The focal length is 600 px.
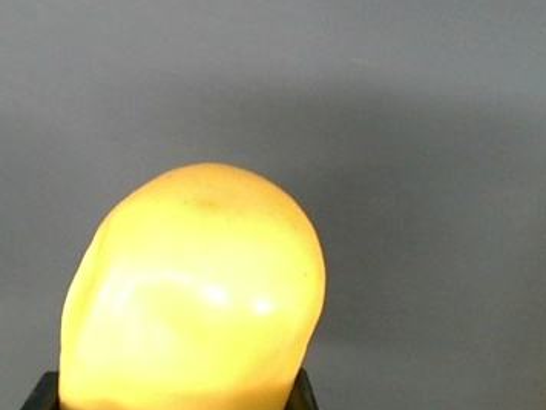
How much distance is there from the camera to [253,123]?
279mm

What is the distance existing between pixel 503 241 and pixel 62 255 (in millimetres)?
222

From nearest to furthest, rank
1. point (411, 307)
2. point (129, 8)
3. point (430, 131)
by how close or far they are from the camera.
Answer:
1. point (129, 8)
2. point (430, 131)
3. point (411, 307)

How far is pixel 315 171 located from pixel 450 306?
0.334ft

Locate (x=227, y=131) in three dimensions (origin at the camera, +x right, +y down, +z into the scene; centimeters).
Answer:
(-2.2, -3.5, 28.0)

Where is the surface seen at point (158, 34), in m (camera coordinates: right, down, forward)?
(-0.052, -0.077, 0.264)

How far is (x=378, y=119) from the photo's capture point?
28.1cm

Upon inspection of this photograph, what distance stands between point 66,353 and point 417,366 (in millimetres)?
238

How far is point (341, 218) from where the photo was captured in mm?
297

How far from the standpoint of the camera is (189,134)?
0.279 m

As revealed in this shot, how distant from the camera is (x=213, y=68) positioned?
0.270m

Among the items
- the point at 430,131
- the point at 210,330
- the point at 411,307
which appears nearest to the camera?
the point at 210,330

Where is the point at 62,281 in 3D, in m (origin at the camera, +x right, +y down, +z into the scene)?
(-0.110, 0.040, 0.302)

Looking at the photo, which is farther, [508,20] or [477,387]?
[477,387]

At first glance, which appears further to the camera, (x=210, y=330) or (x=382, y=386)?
(x=382, y=386)

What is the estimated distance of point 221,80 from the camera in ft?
0.892

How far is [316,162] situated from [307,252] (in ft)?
0.514

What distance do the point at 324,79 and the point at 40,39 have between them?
13.1cm

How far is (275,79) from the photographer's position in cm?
27.3

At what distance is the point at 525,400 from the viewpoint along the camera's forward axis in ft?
1.103

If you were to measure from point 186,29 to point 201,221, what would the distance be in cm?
16.3

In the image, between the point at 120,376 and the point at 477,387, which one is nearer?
the point at 120,376

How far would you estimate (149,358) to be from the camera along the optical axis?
121 mm
